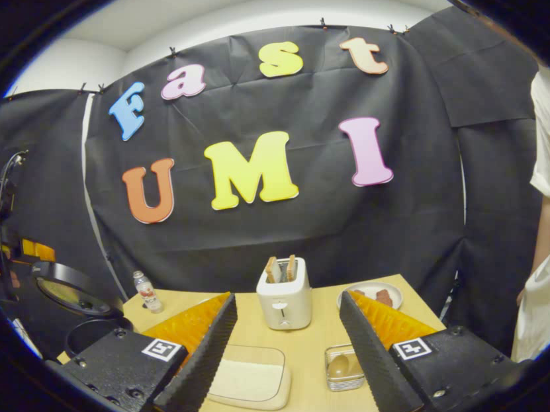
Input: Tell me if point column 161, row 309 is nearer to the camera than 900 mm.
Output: Yes
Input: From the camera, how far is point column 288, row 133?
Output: About 805 mm
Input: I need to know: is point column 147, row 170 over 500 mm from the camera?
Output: Yes
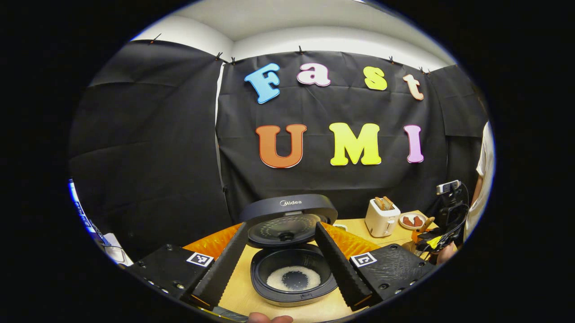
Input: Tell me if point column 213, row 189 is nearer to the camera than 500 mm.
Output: No
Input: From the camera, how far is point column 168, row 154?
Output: About 559 mm
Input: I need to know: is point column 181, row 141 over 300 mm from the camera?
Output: Yes
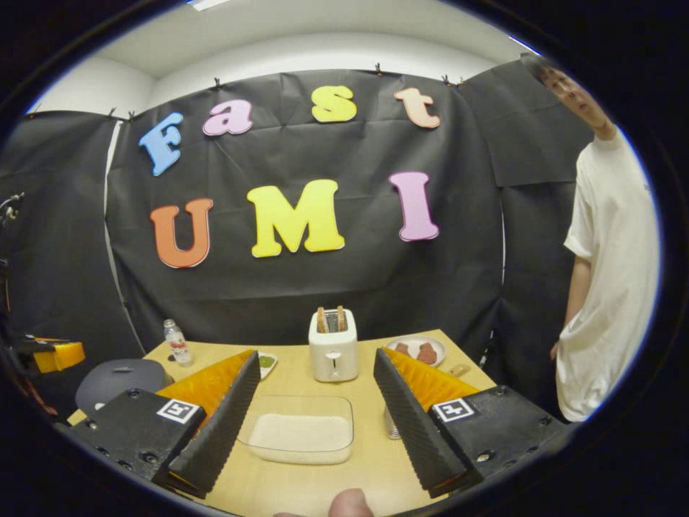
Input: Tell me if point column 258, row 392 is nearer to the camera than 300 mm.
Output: No
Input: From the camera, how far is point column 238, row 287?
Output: About 827 mm
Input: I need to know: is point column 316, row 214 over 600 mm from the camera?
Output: Yes
